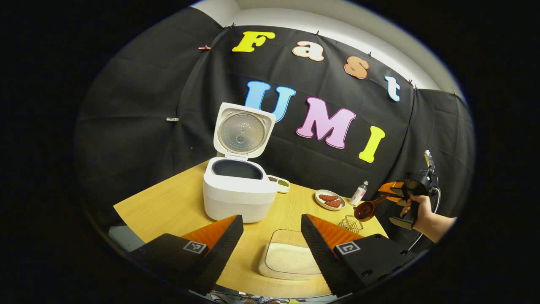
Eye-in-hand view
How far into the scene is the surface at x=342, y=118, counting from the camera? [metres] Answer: approximately 0.786 metres
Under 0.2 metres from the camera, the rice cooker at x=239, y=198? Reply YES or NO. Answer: NO
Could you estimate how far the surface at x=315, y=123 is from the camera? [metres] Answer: approximately 0.827 metres
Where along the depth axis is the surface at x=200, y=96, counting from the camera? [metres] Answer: approximately 0.823 metres
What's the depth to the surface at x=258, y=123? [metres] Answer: approximately 0.532 metres
